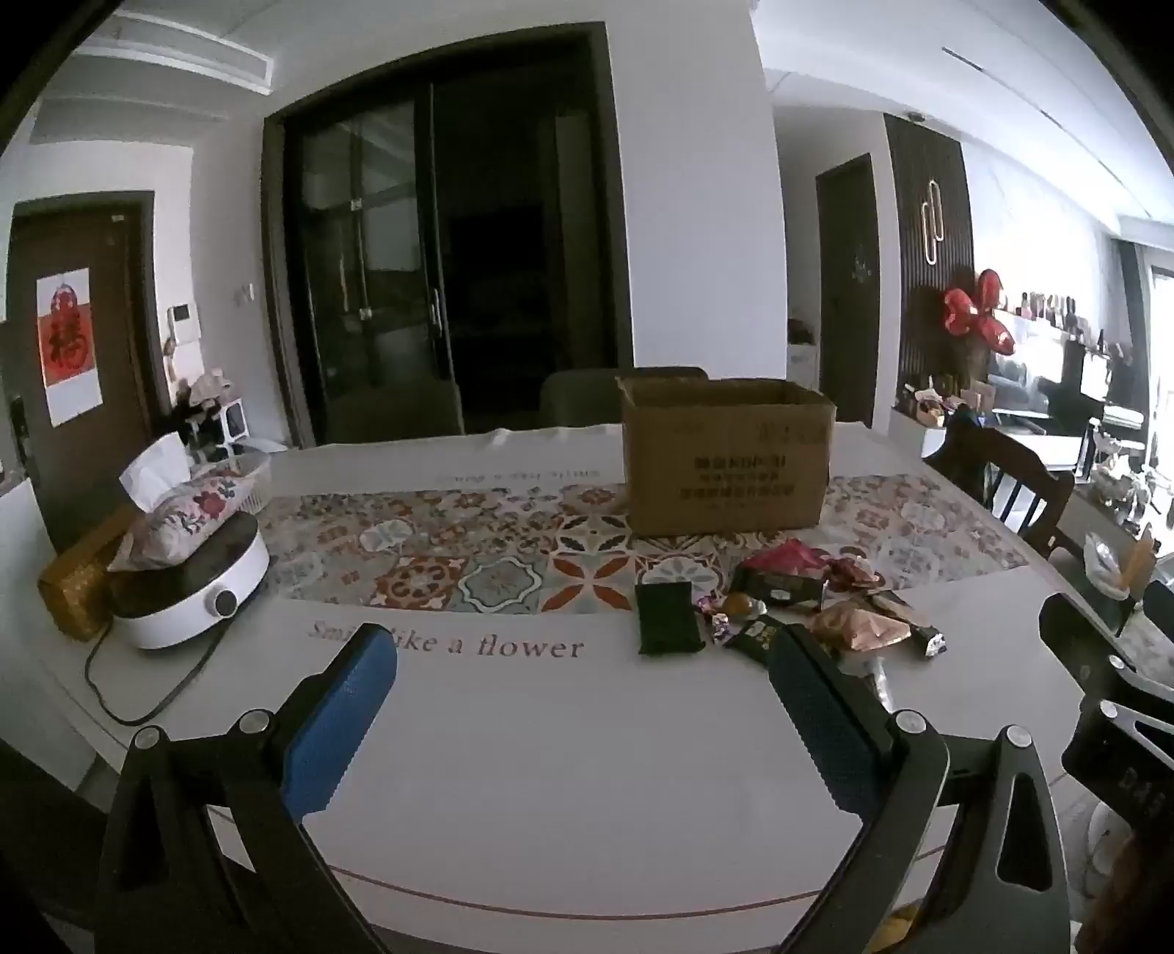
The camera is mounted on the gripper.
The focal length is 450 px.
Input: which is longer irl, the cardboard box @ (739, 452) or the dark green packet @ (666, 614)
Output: cardboard box
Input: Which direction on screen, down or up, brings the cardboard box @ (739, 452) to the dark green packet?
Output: down
